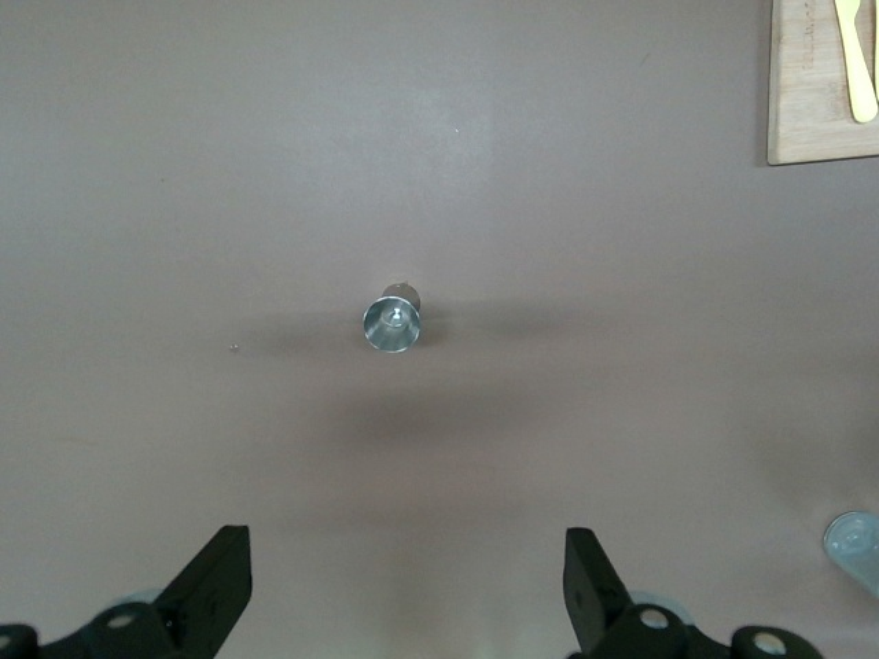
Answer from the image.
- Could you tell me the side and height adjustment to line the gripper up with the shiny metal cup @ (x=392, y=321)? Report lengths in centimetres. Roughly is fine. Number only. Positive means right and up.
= (-3, 5)
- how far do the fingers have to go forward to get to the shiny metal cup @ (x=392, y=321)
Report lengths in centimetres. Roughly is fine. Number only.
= 29
